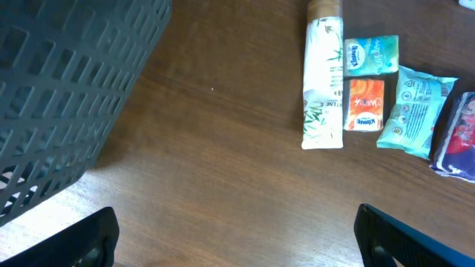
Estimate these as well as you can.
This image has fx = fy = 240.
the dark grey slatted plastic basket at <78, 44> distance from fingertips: 200 millimeters.
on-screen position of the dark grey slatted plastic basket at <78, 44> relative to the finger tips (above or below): Above.
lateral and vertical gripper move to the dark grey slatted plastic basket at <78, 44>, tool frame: 133 millimeters to the left and 52 millimeters up.
